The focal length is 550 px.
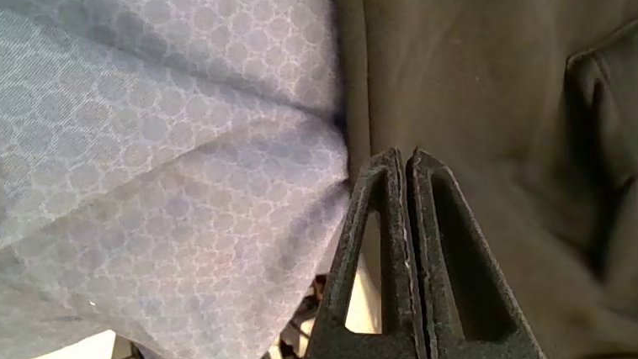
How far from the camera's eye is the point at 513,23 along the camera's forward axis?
0.219 metres

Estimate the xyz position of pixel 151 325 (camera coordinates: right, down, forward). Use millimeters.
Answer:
(-51, 45, 170)

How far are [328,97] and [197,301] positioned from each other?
81 mm

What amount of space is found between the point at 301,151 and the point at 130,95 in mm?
68

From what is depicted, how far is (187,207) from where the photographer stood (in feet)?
0.518

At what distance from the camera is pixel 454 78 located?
0.221 metres

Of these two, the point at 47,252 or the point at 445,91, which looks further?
the point at 445,91

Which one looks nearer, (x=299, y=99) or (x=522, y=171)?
(x=299, y=99)

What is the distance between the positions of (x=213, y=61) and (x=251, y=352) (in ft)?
0.380

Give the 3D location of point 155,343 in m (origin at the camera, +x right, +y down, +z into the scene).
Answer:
(-0.052, 0.053, 0.178)

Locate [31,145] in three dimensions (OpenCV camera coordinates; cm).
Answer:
(-5.8, -0.7, 11.4)

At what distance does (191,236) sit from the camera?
0.536 feet

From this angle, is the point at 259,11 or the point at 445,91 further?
the point at 445,91

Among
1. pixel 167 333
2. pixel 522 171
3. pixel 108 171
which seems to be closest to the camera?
pixel 108 171

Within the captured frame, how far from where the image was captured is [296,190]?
0.178 meters

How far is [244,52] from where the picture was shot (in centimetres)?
15.9

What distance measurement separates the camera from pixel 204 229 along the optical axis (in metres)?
0.165

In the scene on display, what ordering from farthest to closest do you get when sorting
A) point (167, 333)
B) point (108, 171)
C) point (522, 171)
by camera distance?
point (522, 171), point (167, 333), point (108, 171)

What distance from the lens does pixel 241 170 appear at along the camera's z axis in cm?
16.2

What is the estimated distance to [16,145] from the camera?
4.43 inches

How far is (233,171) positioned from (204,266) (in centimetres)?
3.4

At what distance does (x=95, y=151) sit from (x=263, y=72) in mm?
60
